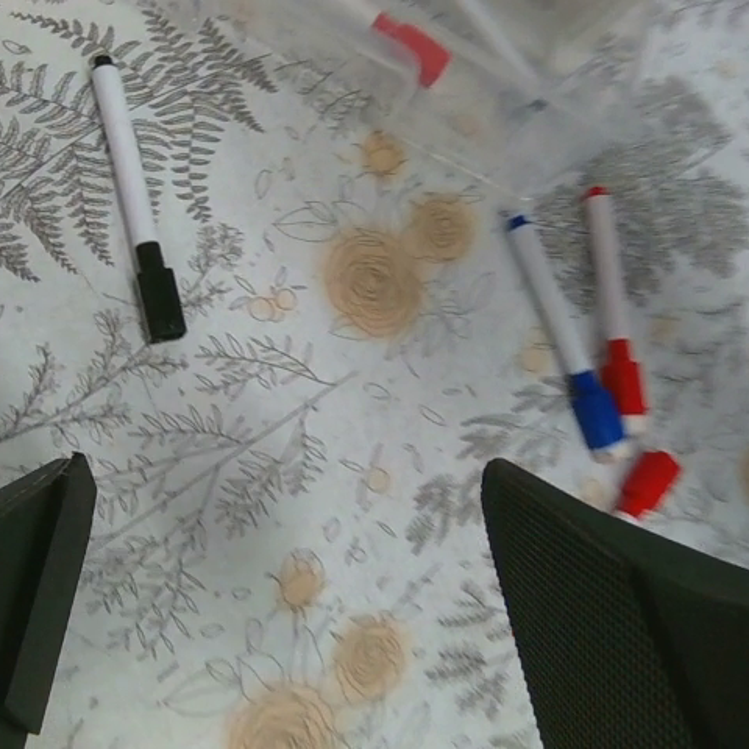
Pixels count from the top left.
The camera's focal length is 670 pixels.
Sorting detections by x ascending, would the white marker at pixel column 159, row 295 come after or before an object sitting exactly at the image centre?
before
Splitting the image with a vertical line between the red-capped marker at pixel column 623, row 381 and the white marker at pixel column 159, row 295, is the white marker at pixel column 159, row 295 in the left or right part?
left
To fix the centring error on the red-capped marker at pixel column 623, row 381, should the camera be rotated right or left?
right
